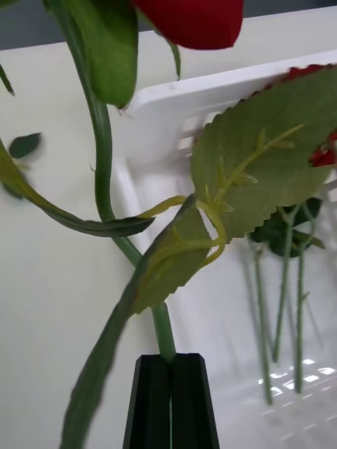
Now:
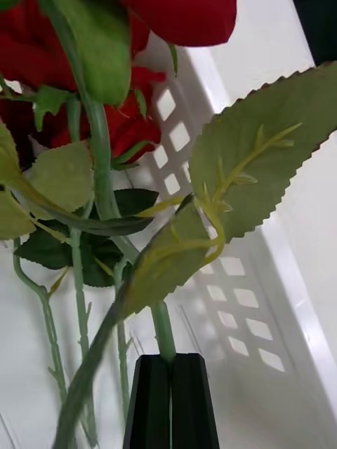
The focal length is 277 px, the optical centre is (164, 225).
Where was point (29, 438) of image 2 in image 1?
[239, 345]
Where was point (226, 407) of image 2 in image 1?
out of view
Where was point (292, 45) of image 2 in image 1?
out of view
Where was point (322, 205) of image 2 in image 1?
out of view
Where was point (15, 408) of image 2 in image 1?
[232, 325]
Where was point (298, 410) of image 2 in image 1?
out of view
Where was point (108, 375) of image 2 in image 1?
[287, 317]
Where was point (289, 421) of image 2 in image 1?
out of view
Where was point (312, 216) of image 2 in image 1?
out of view
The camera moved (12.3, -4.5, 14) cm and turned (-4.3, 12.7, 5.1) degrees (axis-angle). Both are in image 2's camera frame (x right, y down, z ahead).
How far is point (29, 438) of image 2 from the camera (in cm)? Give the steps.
Match in image 1: (239, 345)
Lens distortion: small
Corrected for the turn = (239, 345) rotated by (4.3, -12.7, -5.1) degrees = (183, 313)
Shift in x = 183 - 29 = 154 px
Pixels from centre = 183 - 164 = 19 px
Depth = (focal length × move right - pixels from centre × move ahead) / shift = (277 × 12.3 - 19 × 14) / 154 = (3407.1 - 266) / 154 = 3141.1 / 154 = 20.4 cm
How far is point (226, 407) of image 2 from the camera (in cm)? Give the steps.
Match in image 1: out of view, so can't triangulate
Estimated depth ≈ 24.2 cm
